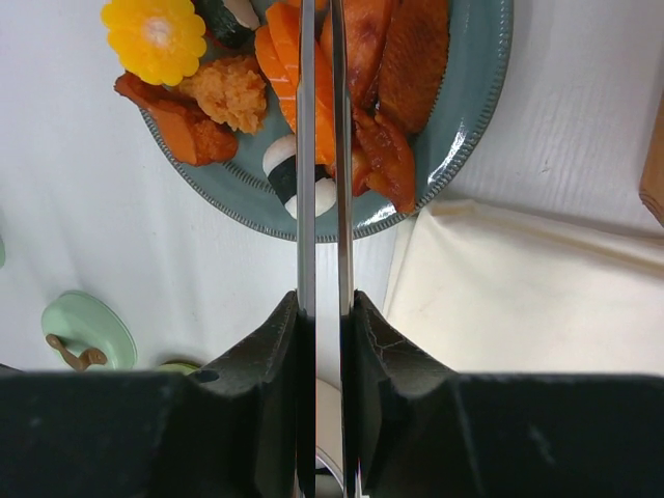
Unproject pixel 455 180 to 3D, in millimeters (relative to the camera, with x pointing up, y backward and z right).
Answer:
(40, -232, 71)

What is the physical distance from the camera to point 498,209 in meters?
0.225

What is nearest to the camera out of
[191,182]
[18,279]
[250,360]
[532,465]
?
[532,465]

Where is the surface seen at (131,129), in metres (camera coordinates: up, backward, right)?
(0.089, -0.296, -0.148)

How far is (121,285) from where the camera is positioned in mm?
385

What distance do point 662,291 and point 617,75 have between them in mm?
106

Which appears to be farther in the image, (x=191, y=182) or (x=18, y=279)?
(x=18, y=279)

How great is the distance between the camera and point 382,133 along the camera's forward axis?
200 millimetres

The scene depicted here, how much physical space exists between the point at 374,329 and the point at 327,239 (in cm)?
15.5

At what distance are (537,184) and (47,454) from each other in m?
0.235

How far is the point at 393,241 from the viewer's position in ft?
0.862

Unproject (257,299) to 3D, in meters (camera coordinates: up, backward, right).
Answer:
(-0.040, -0.330, -0.060)

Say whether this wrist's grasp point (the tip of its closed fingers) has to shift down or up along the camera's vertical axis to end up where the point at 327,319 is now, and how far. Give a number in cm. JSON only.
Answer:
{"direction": "down", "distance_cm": 3.6}

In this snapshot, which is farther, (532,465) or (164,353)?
(164,353)

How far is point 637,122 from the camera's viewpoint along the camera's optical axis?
189 millimetres

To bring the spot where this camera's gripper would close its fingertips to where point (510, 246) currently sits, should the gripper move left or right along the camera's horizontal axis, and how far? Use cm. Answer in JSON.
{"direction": "right", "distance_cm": 9.7}

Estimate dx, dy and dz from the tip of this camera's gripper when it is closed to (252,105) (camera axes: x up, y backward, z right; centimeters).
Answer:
(9.5, -6.7, -4.1)

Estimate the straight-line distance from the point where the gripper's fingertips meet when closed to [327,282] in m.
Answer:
0.148

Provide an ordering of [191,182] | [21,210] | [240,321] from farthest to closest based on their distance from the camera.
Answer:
[21,210] > [240,321] > [191,182]

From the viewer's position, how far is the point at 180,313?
0.374 metres

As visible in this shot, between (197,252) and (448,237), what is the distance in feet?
0.668

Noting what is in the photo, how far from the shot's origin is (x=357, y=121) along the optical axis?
0.647 feet

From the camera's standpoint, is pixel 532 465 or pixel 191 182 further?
pixel 191 182

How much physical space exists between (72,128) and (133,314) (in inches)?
7.14

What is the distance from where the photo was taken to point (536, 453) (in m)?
0.030

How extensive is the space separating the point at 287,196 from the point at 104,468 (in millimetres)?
203

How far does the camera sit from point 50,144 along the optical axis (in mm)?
332
